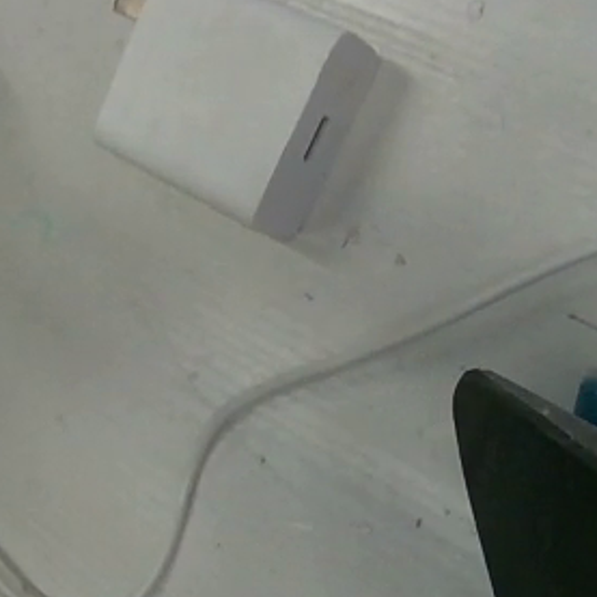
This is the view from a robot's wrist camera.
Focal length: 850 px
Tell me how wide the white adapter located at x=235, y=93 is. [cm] 6.1
